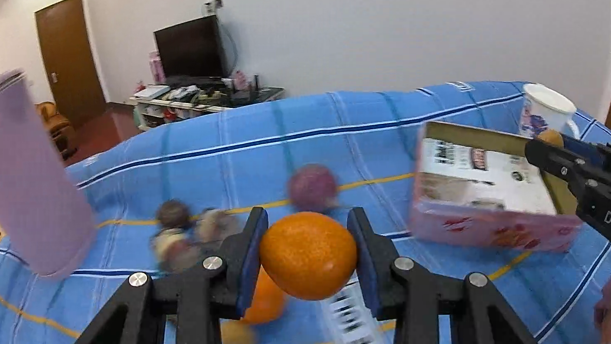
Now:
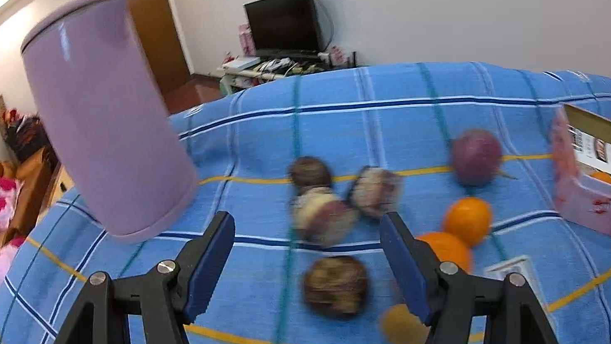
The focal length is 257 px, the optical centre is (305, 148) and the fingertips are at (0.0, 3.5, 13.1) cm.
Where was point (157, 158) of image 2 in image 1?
[61, 209]
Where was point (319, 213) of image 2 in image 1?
[168, 251]
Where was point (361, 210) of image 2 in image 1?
[202, 246]
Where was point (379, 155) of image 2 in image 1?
[231, 193]
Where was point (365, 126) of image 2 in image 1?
[219, 169]
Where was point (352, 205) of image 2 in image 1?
[195, 242]
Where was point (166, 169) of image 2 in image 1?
[69, 217]
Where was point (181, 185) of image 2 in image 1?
[84, 228]
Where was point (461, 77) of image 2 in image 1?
[313, 110]
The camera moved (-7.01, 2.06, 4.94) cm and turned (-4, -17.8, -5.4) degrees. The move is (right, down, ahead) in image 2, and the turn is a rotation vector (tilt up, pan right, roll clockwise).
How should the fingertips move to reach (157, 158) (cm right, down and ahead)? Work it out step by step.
Match in image 1: (61, 209)
Lens distortion: too large to triangulate
Depth ≈ 21.3 cm
Right of the camera ≈ -14.0 cm
Down from the camera ≈ 0.9 cm
From the fingertips = (right, down, depth) - fingertips = (-14.0, 0.9, 21.3) - (0.0, 3.5, 13.1) = (-14.0, -2.6, 8.2) cm
Is that point where the fingertips would close? no
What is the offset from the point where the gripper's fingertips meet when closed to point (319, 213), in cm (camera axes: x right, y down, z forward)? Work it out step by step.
Match in image 1: (168, 251)
Lens distortion: too large to triangulate
Depth ≈ 16.9 cm
Right of the camera = (x - centre x) * depth / focal length = (319 - 305) * 16.9 / 257 = 0.9 cm
Down from the camera = (y - centre y) * depth / focal length = (213 - 148) * 16.9 / 257 = 4.3 cm
From the fingertips = (right, down, depth) - fingertips = (0.9, 4.3, 16.9) - (0.0, 3.5, 13.1) = (0.9, 0.8, 3.8) cm
Is that point where the fingertips would close? no
